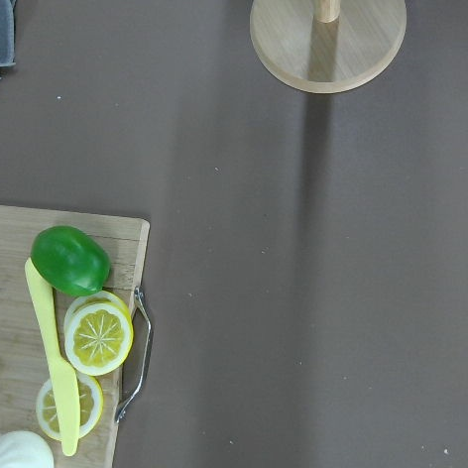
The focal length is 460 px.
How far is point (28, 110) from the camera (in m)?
0.46
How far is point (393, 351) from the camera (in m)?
0.39
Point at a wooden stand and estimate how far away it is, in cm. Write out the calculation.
Pixel: (322, 42)
Endpoints: (253, 42), (401, 42)
Size in pixels = 401 - 253 = 148 px
Real size ≈ 14.1 cm
Distance = focal length · real size / size in pixels = 460 · 14.1 / 148 = 43.8 cm
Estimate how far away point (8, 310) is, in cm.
41.2
